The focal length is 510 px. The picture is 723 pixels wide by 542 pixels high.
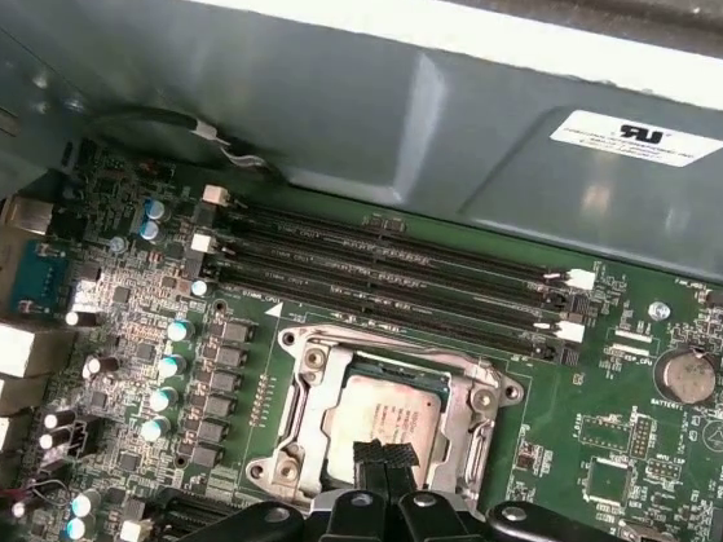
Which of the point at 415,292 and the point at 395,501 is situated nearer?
the point at 395,501

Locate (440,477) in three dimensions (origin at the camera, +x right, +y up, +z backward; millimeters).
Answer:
(31, -81, -201)

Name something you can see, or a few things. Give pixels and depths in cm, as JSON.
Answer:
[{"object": "long black memory sockets", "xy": [377, 268], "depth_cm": 21.4}, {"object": "green motherboard", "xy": [612, 449], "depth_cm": 20.8}, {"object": "cpu", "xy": [386, 410], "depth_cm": 20.3}]

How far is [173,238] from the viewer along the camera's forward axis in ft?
0.716

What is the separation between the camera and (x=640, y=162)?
0.117m

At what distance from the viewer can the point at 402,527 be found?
0.106 meters

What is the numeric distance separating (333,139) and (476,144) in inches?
2.06

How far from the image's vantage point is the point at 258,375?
213 mm

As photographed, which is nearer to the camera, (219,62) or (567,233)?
(219,62)

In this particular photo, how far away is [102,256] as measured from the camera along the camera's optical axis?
219mm

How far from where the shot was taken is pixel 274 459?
206mm

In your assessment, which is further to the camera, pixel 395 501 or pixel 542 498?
pixel 542 498

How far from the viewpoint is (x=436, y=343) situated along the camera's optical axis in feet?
0.697

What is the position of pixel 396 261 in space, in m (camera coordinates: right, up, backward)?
(0.014, 0.004, -0.214)

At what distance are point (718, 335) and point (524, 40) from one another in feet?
0.642

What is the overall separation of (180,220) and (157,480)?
4.32 inches

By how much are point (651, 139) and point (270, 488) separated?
18.2cm

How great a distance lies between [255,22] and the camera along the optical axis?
0.102 meters
